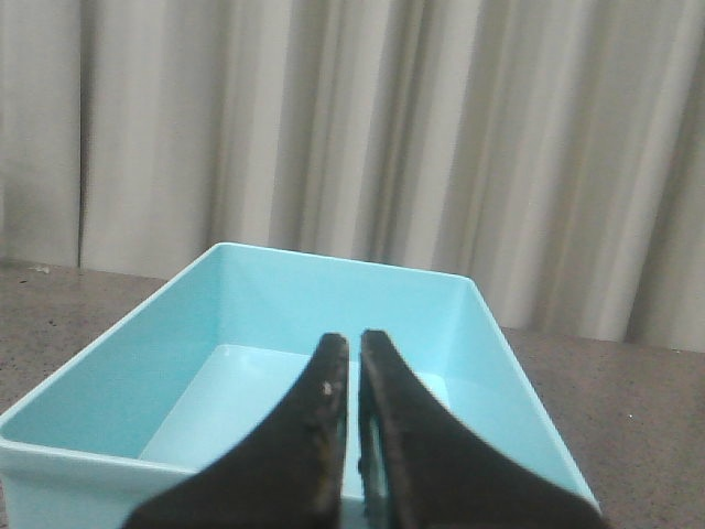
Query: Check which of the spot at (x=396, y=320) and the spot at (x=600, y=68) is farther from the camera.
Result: the spot at (x=600, y=68)
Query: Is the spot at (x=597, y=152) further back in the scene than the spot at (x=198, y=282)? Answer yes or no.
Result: yes
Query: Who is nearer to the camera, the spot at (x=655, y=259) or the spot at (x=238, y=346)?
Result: the spot at (x=238, y=346)
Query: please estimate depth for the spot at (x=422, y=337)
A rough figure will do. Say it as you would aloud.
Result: fifty-one centimetres
